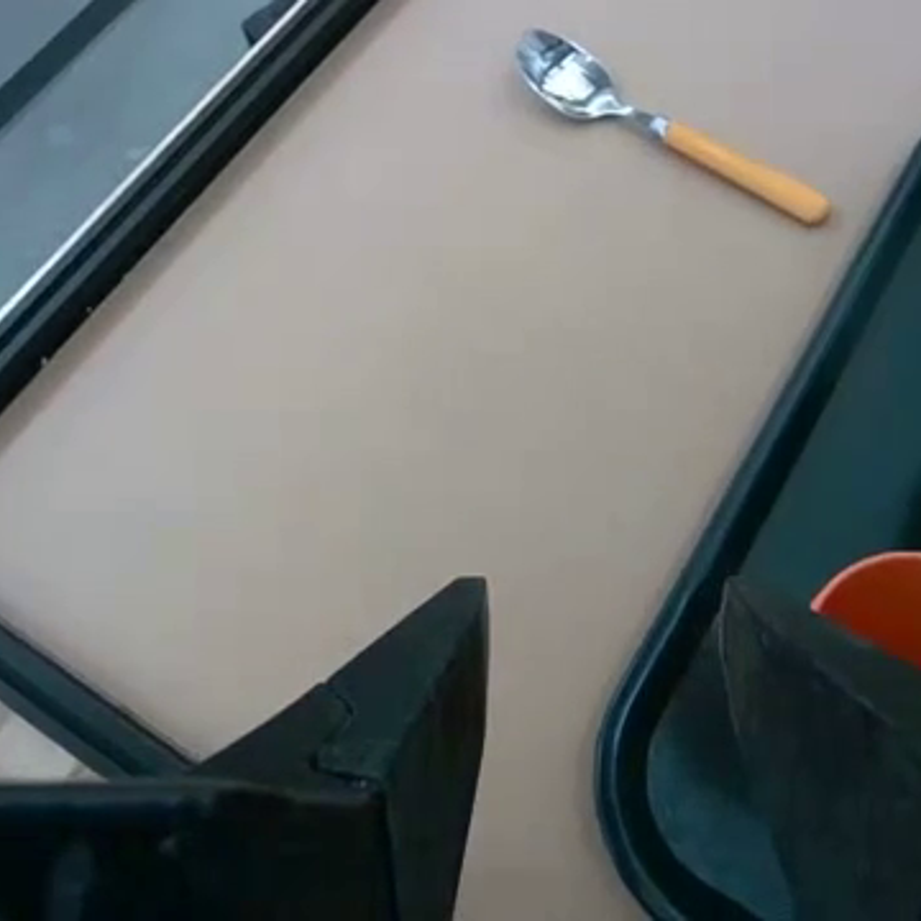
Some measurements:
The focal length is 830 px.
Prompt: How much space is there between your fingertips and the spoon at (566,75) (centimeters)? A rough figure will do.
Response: 42 centimeters

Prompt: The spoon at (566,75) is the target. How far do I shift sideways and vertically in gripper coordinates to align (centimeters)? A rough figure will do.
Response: right: 1 centimeter, then up: 10 centimeters

